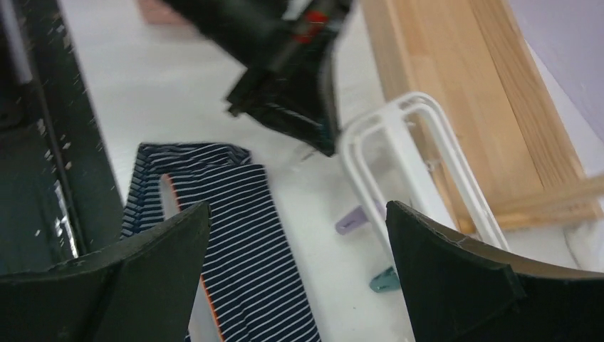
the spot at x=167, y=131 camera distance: 33.5 cm
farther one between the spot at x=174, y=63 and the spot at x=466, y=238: the spot at x=174, y=63
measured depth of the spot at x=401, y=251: 12.7 cm
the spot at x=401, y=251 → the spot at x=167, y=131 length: 29.0 cm
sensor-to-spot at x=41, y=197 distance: 28.1 cm
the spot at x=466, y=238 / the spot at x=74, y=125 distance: 37.5 cm
